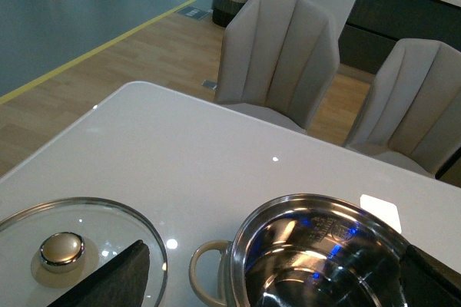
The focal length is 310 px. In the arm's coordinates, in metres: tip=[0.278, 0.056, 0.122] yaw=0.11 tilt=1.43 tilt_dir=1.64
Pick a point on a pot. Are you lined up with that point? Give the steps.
Pot: at (323, 292)
Spot straight below the gripper: below the image
Error right in the image ≈ 0.161 m
Error up in the image ≈ 0.160 m
Image right, in the arm's axes = (cos(yaw), sin(yaw)) = (cos(0.11), sin(0.11)) = (0.994, 0.110)
Image up, in the arm's axes = (-sin(yaw), cos(yaw)) = (-0.110, 0.994)
Move = error right × image right + error up × image up = 0.161 × (0.994, 0.110) + 0.160 × (-0.110, 0.994) = (0.142, 0.177) m
Target = tip + move = (0.278, 0.056) + (0.142, 0.177) = (0.420, 0.233) m
Distance to move = √(0.142² + 0.177²) = 0.227 m
Lined up (within 0.02 m)? 0.227 ≥ 0.02, so no
